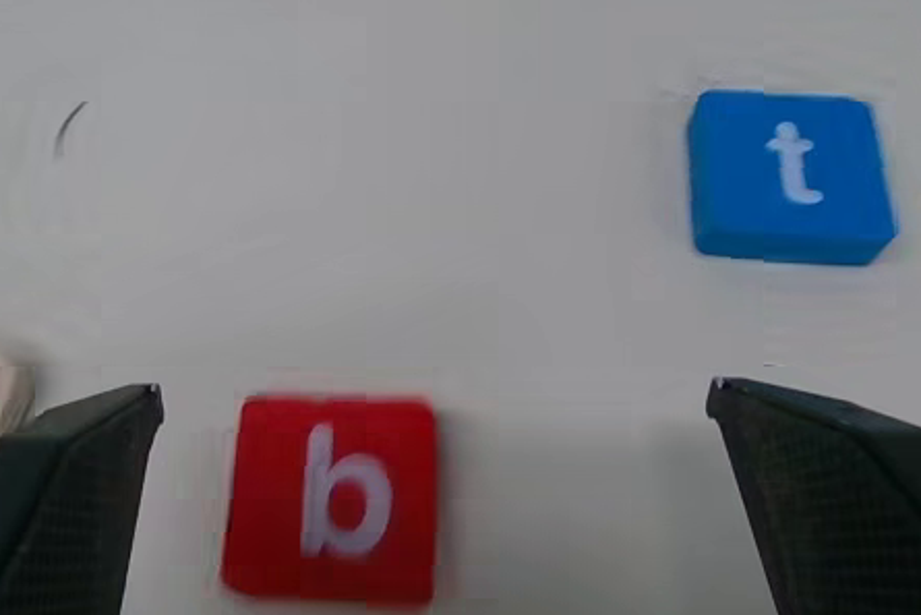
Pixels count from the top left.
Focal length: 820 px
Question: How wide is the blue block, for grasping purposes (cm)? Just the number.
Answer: 3.2

